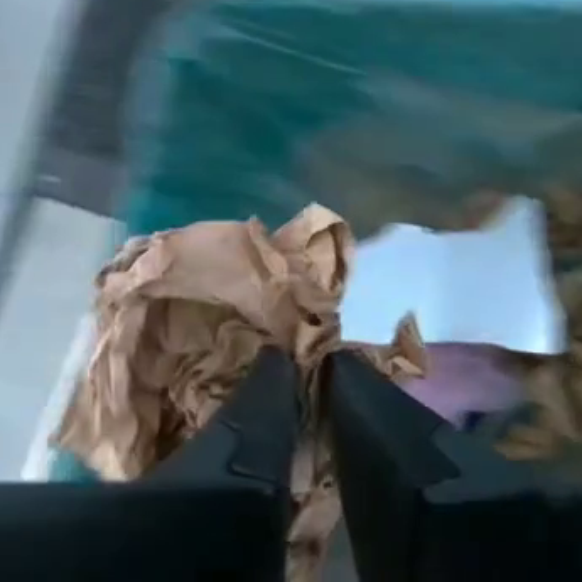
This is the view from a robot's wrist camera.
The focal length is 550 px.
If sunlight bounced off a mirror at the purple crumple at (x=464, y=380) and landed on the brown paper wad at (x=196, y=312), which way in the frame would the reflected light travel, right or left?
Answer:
left
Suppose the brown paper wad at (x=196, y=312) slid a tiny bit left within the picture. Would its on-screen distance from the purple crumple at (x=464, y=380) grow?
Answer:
yes
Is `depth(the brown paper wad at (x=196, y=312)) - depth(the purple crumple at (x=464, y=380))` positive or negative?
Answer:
negative
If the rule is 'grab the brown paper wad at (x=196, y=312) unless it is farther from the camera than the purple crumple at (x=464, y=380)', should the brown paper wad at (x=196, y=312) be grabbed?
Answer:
yes
